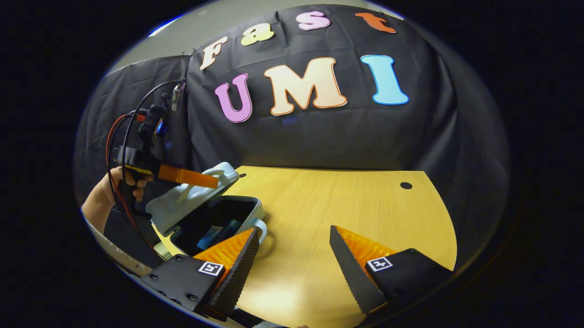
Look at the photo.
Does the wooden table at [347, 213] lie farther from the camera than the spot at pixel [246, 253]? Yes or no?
Yes
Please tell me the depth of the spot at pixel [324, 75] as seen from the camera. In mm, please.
563 mm
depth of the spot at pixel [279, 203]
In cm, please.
55.9 cm
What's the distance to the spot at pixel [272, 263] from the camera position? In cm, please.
30.5 cm
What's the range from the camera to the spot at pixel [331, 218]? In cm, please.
44.2 cm
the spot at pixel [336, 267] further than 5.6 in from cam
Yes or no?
Yes
